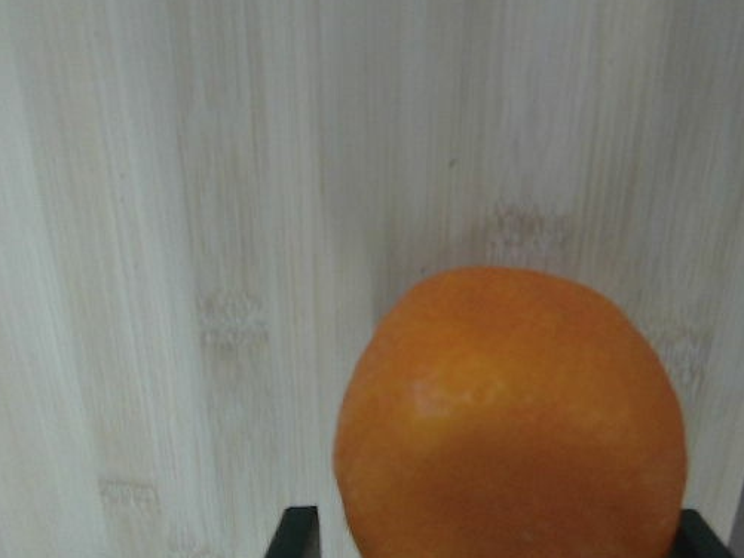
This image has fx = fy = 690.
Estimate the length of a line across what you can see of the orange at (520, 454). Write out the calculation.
Physical span ≈ 6.6 cm
Opposite edges: (334, 454), (685, 454)
Span in pixels = 685 - 334 = 351 px
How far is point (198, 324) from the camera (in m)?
0.186
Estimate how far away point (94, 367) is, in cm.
19.6
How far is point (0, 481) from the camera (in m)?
0.218
